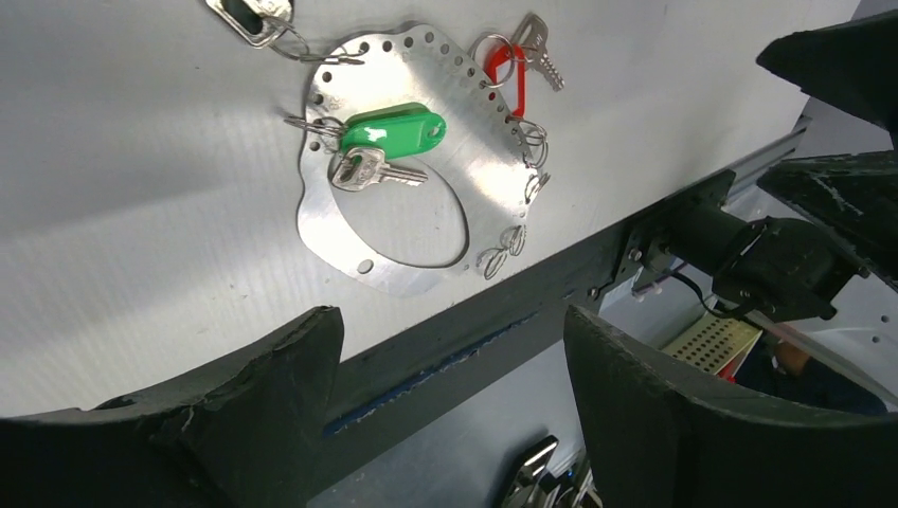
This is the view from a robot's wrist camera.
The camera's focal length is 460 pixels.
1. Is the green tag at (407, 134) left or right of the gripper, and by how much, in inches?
left by 0.8
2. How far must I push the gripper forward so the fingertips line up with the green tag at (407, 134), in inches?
3.5
